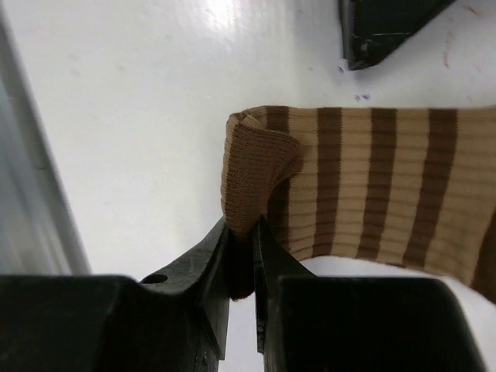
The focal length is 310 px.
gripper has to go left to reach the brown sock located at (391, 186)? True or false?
False
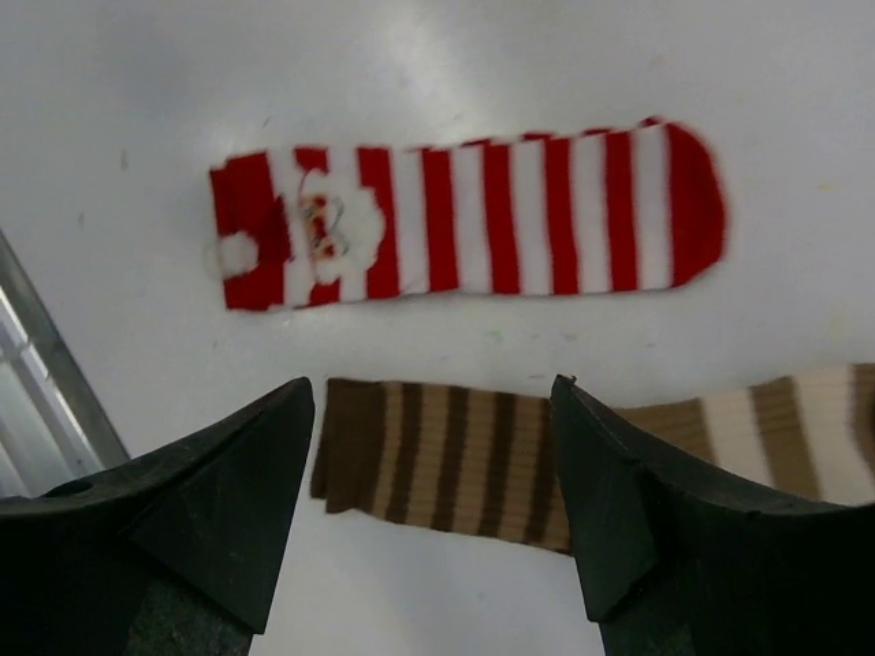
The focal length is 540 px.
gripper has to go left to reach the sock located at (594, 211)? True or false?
False
